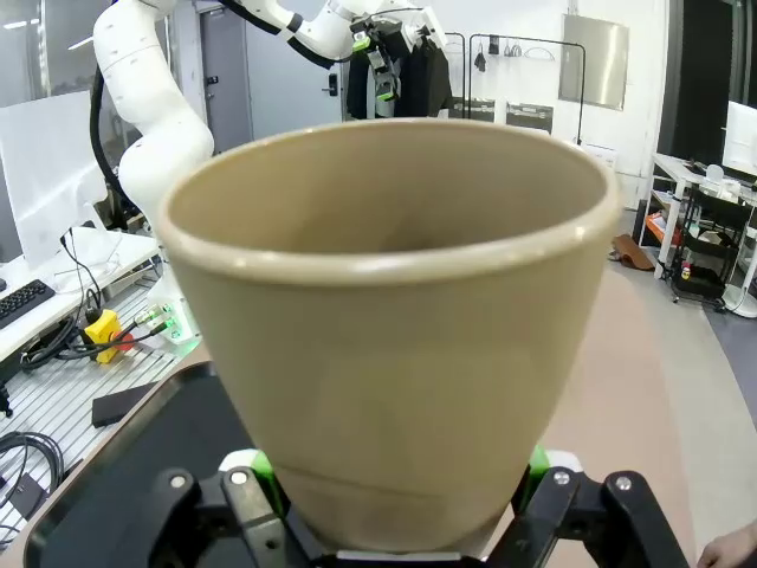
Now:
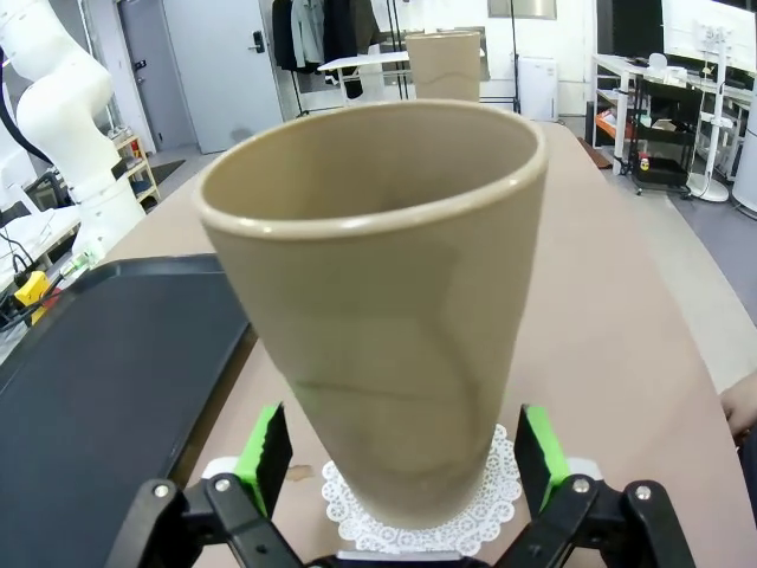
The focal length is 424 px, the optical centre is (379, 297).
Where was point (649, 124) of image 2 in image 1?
[697, 235]
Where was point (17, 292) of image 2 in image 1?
[87, 328]
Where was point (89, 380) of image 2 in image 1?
hidden
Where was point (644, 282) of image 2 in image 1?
[670, 476]
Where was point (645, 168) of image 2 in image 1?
[685, 277]
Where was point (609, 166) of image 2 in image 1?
[652, 268]
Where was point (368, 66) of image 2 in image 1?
hidden
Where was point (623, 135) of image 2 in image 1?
[670, 241]
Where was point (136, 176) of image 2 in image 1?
hidden
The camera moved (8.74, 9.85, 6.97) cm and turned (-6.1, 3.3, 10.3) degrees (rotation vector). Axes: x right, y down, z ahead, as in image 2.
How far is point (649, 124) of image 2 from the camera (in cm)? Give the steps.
In image 1: (697, 235)
Lens distortion: too large to triangulate
Depth ≈ 200.8 cm
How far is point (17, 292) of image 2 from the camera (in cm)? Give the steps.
In image 1: (87, 328)
Lens distortion: too large to triangulate
Depth ≈ 57.4 cm
